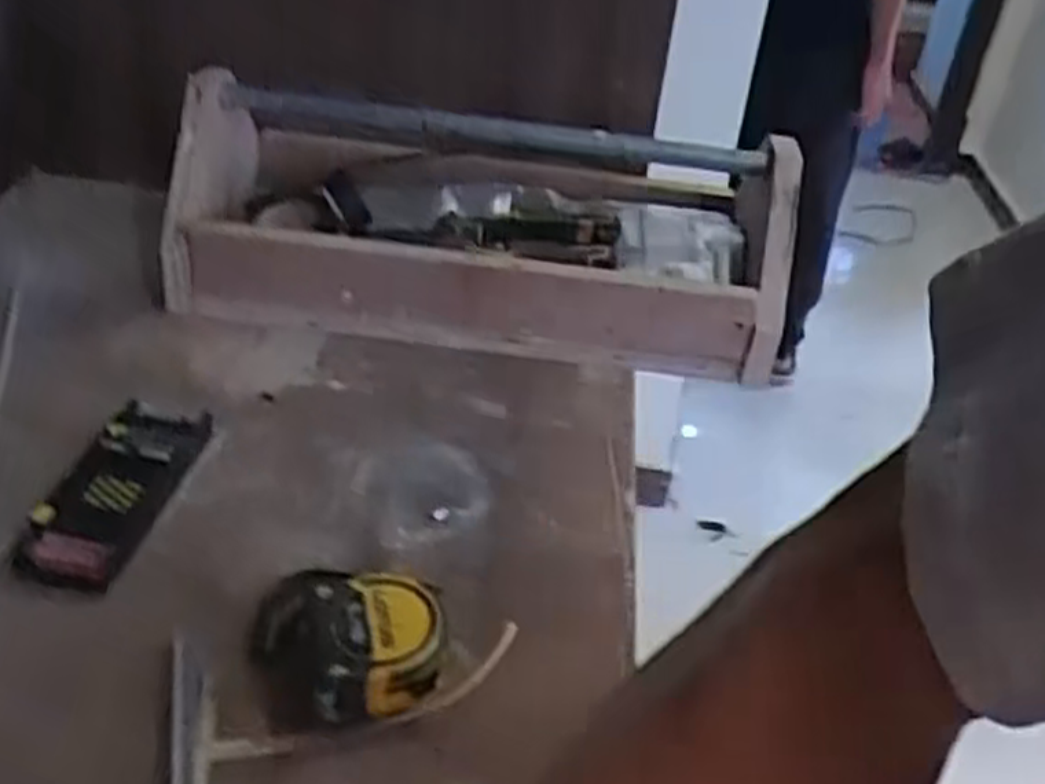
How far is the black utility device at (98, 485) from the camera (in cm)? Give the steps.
Endpoints: (161, 413), (46, 586)
True size: about 11.8 cm
Size in pixels = sqrt((161 - 46)^2 + (586 - 413)^2) = 208 px
Focal length: about 1070 px
Depth = focal length * true size / size in pixels = 1070 * 11.8 / 208 = 60.7 cm
